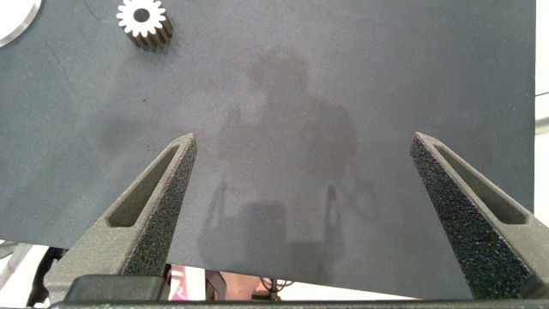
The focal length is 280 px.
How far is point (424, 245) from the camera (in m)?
0.267
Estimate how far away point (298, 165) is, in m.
0.266
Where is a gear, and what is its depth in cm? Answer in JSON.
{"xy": [146, 25], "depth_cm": 24.7}
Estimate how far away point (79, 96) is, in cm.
25.6
